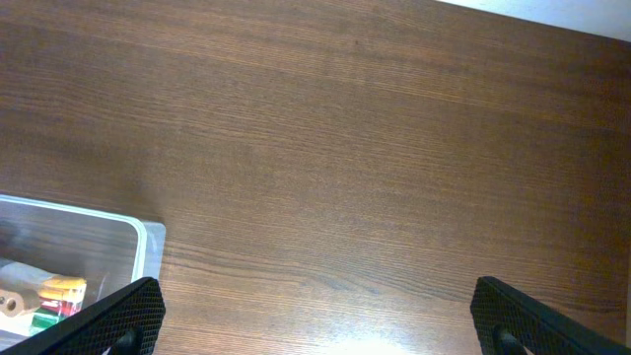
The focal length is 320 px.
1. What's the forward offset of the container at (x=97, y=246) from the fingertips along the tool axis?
The forward distance from the fingertips along the approach axis to the container at (x=97, y=246) is 24.1 cm.
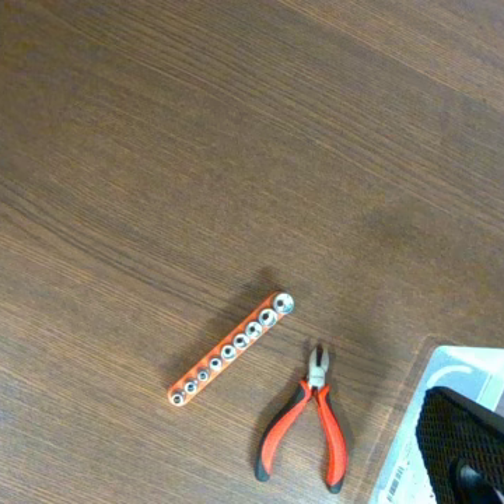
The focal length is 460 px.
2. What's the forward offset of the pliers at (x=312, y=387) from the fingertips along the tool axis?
The forward distance from the fingertips along the approach axis to the pliers at (x=312, y=387) is 20.3 cm.
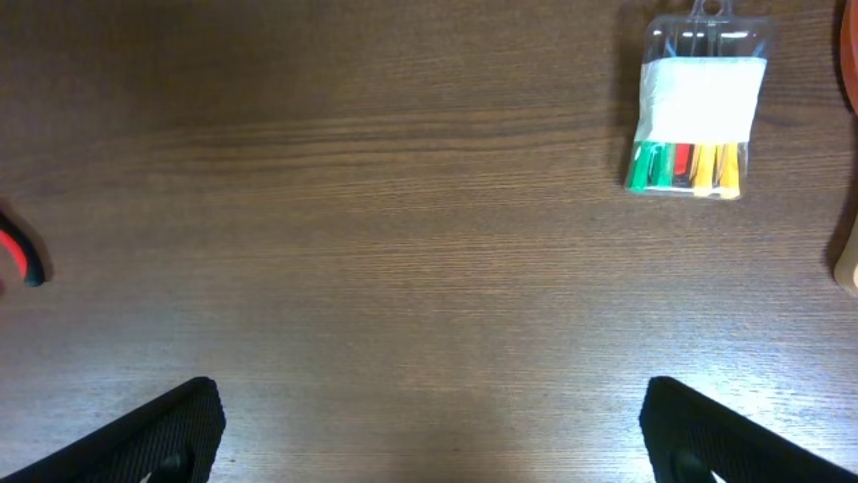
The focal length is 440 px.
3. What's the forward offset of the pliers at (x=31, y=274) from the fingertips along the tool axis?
The forward distance from the fingertips along the approach axis to the pliers at (x=31, y=274) is 25.6 cm.
